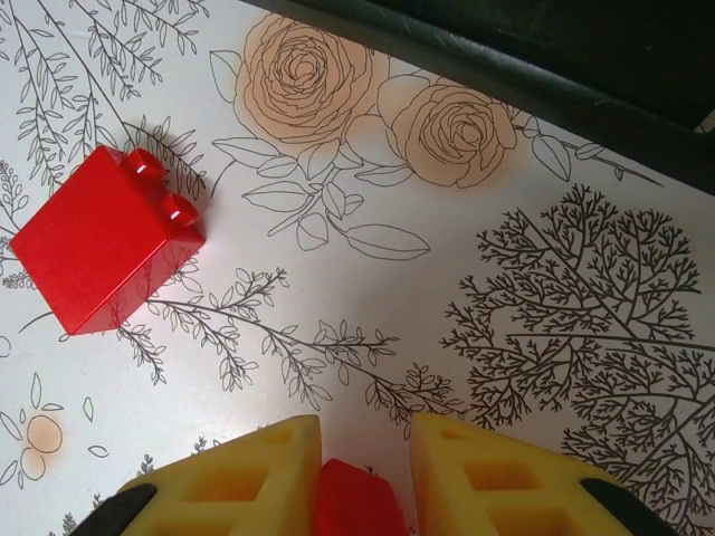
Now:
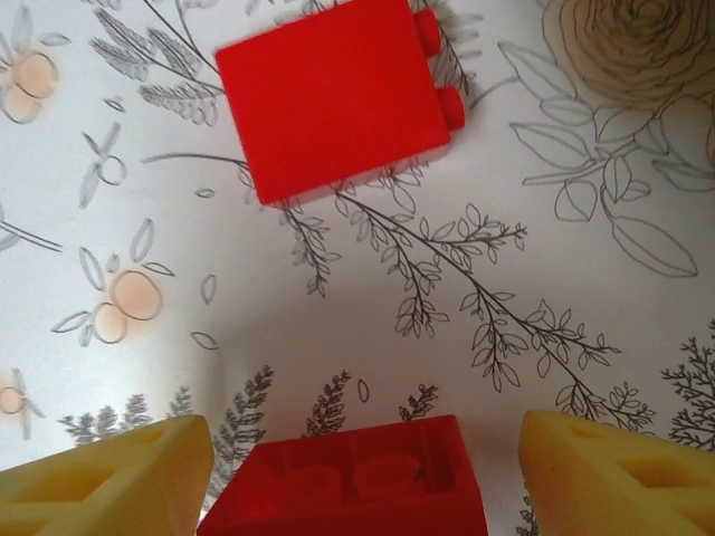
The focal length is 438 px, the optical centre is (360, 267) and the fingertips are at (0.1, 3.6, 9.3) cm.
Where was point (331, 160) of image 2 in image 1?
[97, 287]
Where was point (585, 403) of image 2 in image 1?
[390, 394]
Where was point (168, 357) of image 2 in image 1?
[78, 475]
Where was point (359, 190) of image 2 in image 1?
[160, 291]
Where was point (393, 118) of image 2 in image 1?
[128, 239]
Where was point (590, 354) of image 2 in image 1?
[376, 350]
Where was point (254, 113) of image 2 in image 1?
[44, 274]
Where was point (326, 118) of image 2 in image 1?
[87, 258]
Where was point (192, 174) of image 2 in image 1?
[52, 327]
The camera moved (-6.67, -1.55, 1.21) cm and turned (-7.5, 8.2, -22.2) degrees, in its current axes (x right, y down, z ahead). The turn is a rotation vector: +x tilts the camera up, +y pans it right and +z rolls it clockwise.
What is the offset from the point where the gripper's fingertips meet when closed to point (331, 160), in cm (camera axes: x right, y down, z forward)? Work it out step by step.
Match in image 1: (97, 287)
Lens distortion: small
With the camera's turn undone = (97, 287) rotated by (7.5, -8.2, 22.2) degrees = (24, 103)
Parallax in x = 24 - 331 = -307 px
Pixels from centre = 24 - 360 = -336 px
Depth = (focal length · move right - pixels from centre · move ahead) / parallax = (438 · (-6.67) - (-336) · 1.21) / (-307) = (-2921.46 - (-406.56)) / (-307) = -2514.9 / (-307) = 8.2 cm
Right of the camera = (x - centre x) · depth / focal length = (331 - 360) · 8.2 / 438 = -0.5 cm
Down from the camera = (y - centre y) · depth / focal length = (160 - 267) · 8.2 / 438 = -2.0 cm
From the fingertips = (right, down, depth) - fingertips = (-0.5, -2.0, 8.2) - (0.1, 3.6, 9.3) = (-0.6, -5.6, -1.1) cm
Between the fingers? no
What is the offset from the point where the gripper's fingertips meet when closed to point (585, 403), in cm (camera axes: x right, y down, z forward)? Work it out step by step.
Match in image 1: (390, 394)
Lens distortion: small
With the camera's turn undone = (390, 394) rotated by (7.5, -8.2, 22.2) degrees = (290, 326)
Parallax in x = 290 - 585 = -295 px
Pixels from centre = 290 - 360 = -70 px
Depth = (focal length · move right - pixels from centre · move ahead) / parallax = (438 · (-6.67) - (-70) · 1.21) / (-295) = (-2921.46 - (-84.7)) / (-295) = -2836.76 / (-295) = 9.6 cm
Right of the camera = (x - centre x) · depth / focal length = (585 - 360) · 9.6 / 438 = 4.9 cm
Down from the camera = (y - centre y) · depth / focal length = (403 - 267) · 9.6 / 438 = 3.0 cm
From the fingertips = (right, down, depth) - fingertips = (4.9, 3.0, 9.6) - (0.1, 3.6, 9.3) = (4.8, -0.6, 0.3) cm
Between the fingers? maybe
